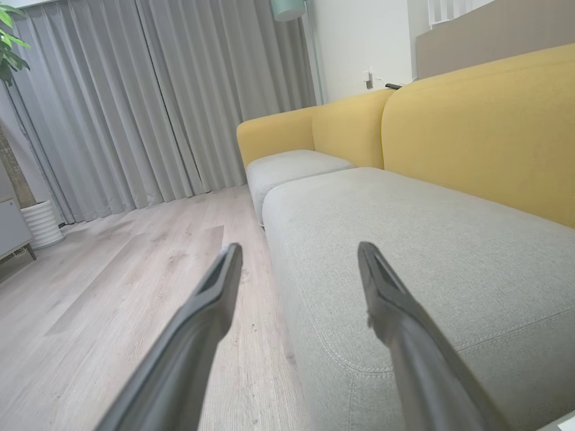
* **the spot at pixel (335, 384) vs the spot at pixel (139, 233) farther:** the spot at pixel (139, 233)
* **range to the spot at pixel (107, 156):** 3.05 m
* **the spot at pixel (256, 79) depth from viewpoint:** 3.13 m
